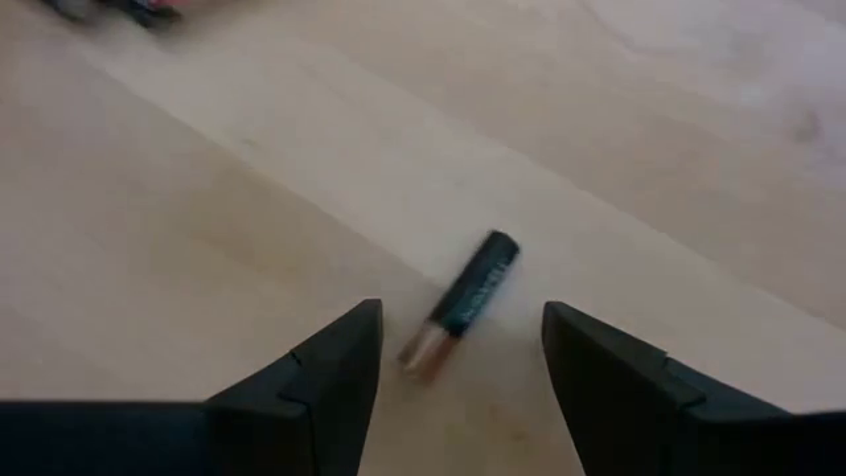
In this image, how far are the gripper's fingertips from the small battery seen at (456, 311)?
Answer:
0.6 centimeters.
